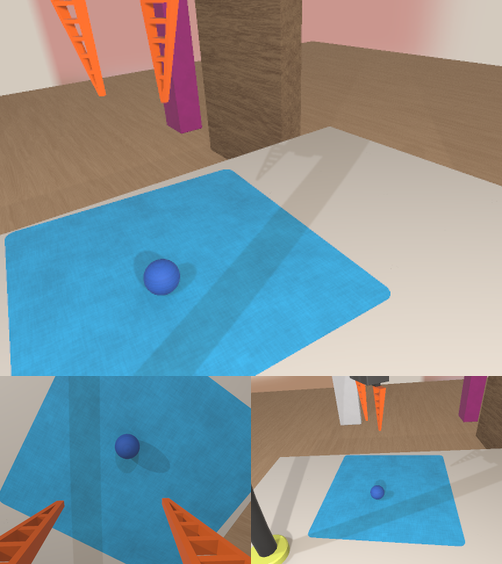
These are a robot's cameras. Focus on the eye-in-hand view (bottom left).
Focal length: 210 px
the ball at pixel (127, 446) depth estimate = 33 cm.
pixel (109, 437) depth estimate = 37 cm.
pixel (130, 432) depth estimate = 37 cm.
pixel (45, 434) depth estimate = 37 cm.
pixel (58, 455) depth estimate = 38 cm.
pixel (159, 559) depth estimate = 45 cm.
